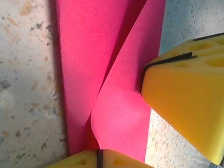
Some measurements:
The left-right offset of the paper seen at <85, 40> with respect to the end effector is 0.005 m left.
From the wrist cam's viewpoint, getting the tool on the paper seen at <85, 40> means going up.
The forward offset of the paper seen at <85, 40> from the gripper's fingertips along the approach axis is 0.009 m.
